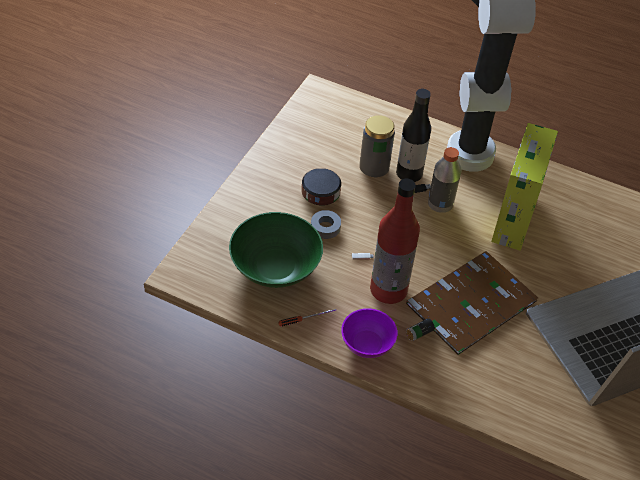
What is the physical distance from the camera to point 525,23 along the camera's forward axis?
1.84m

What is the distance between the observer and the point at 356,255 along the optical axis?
1962 mm

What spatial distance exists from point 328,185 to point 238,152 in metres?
1.14

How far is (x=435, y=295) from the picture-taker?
1.90 metres

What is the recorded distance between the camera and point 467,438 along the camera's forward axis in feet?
8.18

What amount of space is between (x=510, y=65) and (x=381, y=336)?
6.376ft

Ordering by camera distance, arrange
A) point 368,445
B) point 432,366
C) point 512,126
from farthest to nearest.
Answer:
point 512,126 > point 368,445 > point 432,366

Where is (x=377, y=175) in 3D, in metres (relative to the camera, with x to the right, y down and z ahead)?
(0.126, -0.142, 2.106)

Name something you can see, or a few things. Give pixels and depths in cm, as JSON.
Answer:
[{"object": "battery", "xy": [420, 329], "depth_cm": 182.7}, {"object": "box", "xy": [524, 186], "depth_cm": 186.7}]

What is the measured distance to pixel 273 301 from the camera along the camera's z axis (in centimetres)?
188.2

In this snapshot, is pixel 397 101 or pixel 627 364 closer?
pixel 627 364

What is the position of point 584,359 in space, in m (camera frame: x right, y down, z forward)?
(0.501, 0.227, 1.816)

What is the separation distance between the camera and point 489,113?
204.2 centimetres

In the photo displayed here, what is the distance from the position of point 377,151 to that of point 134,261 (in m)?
1.05

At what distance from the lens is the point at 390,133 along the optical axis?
202.5cm

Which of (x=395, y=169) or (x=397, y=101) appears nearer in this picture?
(x=395, y=169)

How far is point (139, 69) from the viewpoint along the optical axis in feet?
11.07

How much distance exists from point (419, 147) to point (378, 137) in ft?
0.30
